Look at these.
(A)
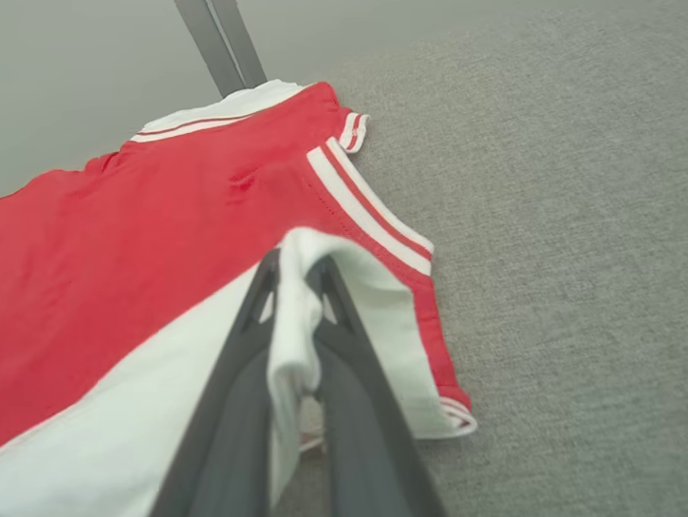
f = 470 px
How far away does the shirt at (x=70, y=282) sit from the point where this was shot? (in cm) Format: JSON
{"answer_cm": 24.4}
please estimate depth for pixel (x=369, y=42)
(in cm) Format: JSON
{"answer_cm": 65.2}
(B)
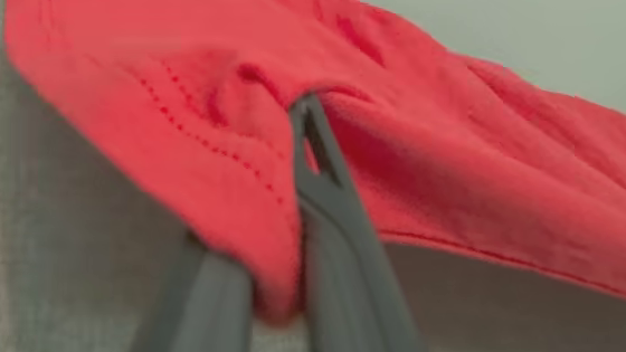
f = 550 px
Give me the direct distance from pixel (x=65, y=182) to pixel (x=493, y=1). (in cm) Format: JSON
{"answer_cm": 69.3}
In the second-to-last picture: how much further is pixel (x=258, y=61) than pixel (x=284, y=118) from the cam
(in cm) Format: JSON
{"answer_cm": 34.6}
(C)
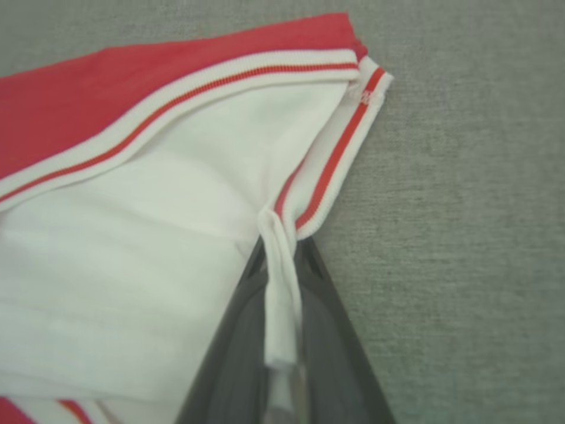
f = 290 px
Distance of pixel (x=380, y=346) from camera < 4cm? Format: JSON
{"answer": false}
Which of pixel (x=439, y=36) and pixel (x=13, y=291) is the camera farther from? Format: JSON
{"answer": "pixel (x=439, y=36)"}
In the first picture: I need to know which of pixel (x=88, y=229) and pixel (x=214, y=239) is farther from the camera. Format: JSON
{"answer": "pixel (x=88, y=229)"}
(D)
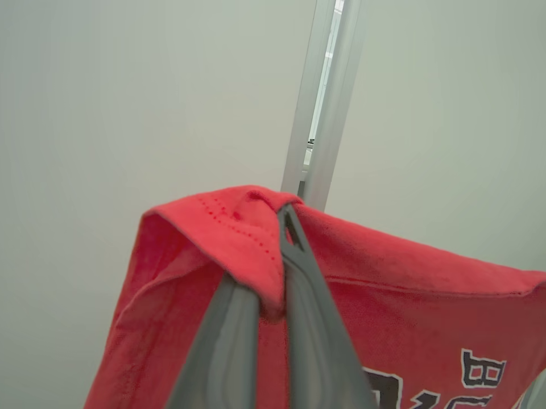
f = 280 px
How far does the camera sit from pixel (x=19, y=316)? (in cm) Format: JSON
{"answer_cm": 38.2}
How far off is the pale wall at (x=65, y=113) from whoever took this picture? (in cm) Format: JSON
{"answer_cm": 33.6}
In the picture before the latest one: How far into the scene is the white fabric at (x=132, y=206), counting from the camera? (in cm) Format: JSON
{"answer_cm": 10.8}
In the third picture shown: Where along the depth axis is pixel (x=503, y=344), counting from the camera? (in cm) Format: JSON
{"answer_cm": 8.3}
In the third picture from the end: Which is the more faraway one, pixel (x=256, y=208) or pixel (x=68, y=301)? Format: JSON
{"answer": "pixel (x=68, y=301)"}
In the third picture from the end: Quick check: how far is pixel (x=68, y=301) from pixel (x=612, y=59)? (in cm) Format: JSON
{"answer_cm": 92.4}
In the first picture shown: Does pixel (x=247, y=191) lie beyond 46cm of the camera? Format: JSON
{"answer": false}
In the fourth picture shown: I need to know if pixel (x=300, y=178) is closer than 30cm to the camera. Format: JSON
{"answer": false}
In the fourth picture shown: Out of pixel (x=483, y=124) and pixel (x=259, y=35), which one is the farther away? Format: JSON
{"answer": "pixel (x=483, y=124)"}
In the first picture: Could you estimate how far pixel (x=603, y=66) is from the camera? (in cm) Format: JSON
{"answer_cm": 27.2}
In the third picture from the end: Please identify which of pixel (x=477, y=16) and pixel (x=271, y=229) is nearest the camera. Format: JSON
{"answer": "pixel (x=271, y=229)"}
